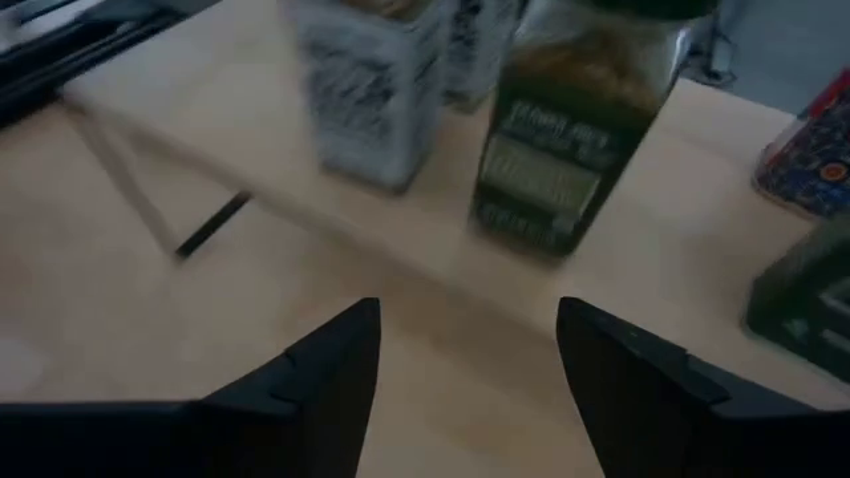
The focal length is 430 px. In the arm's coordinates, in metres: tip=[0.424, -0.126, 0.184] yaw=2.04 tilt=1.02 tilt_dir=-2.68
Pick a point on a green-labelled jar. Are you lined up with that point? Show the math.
Green-labelled jar: pixel (569, 133)
Spot straight below the gripper: (439, 462)
Gap right in the picture ≈ 0.027 m
Gap up in the picture ≈ 0.041 m
Picture right, in the arm's axes = (cos(yaw), sin(yaw)) = (cos(2.04), sin(2.04)) = (-0.452, 0.892)
Picture up, in the arm's axes = (-sin(yaw), cos(yaw)) = (-0.892, -0.452)
Move = gap right × picture right + gap up × picture up = 0.027 × (-0.452, 0.892) + 0.041 × (-0.892, -0.452) = (-0.049, 0.006) m
Goal = tip + move = (0.424, -0.126) + (-0.049, 0.006) = (0.375, -0.120) m
Distance to move = √((-0.049)² + 0.006²) = 0.049 m
Lined up (within 0.02 m)? 0.049 ≥ 0.02, so no
